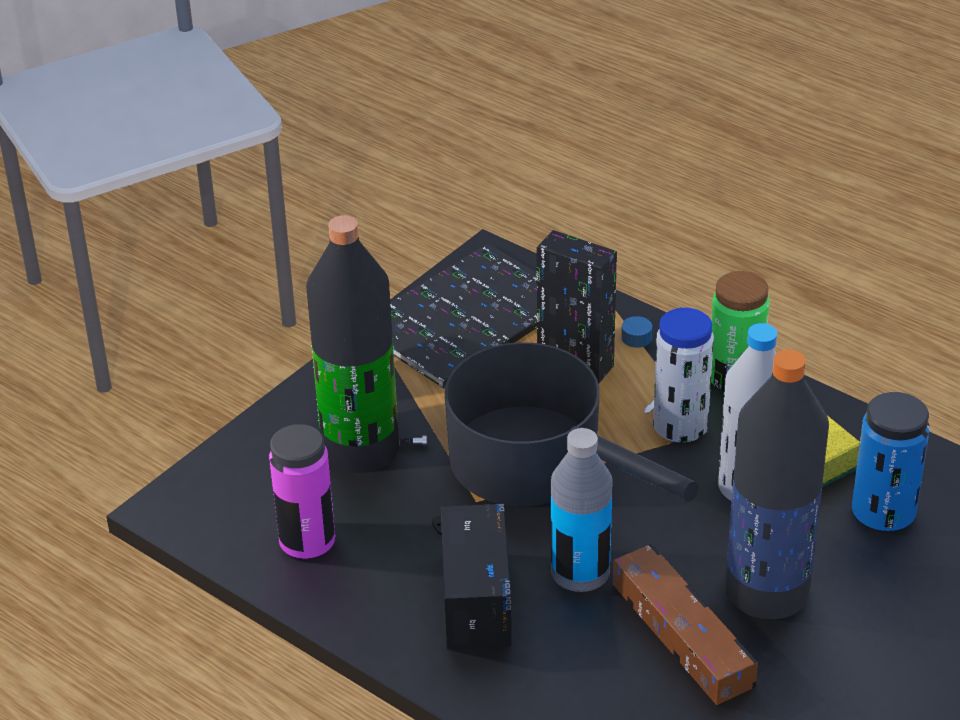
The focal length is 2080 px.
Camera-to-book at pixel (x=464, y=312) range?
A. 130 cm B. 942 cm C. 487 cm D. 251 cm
D
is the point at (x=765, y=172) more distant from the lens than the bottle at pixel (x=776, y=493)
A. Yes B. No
A
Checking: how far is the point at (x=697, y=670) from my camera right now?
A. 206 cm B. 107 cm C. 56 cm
A
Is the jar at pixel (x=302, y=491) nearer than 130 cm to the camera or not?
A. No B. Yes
A
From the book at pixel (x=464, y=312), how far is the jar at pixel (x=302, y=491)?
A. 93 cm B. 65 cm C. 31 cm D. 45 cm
D
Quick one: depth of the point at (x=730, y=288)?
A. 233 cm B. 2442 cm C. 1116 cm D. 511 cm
A
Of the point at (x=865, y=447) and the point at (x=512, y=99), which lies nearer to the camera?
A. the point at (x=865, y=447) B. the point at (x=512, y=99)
A
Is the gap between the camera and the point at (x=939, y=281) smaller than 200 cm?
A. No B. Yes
A
